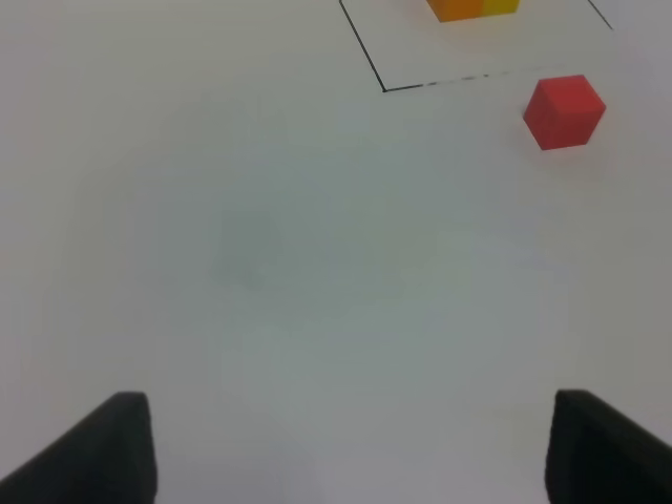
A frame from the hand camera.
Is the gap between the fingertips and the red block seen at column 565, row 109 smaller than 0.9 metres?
yep
